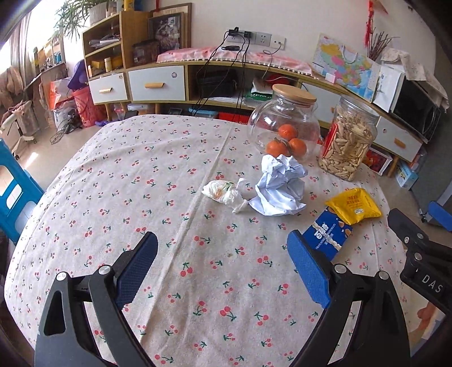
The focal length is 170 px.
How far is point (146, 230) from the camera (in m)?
0.204
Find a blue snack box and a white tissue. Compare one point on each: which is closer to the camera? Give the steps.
Blue snack box: at (328, 227), depth: about 19.9 cm
White tissue: at (280, 189), depth: about 22.3 cm
Comparison: 19.9 < 22.3
Closer to the camera: blue snack box
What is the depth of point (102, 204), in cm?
22.6
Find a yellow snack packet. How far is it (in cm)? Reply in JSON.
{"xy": [353, 205], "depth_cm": 23.4}
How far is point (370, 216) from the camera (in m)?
0.212
